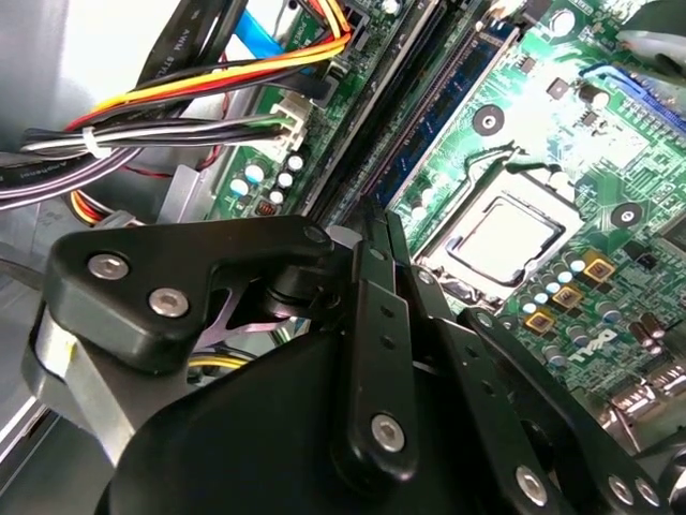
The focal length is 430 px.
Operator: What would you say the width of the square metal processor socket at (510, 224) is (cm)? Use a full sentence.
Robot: The square metal processor socket at (510, 224) is roughly 5.6 centimeters across.
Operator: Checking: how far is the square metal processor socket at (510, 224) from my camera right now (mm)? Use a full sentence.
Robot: The distance between the lens and the square metal processor socket at (510, 224) is 182 millimeters.
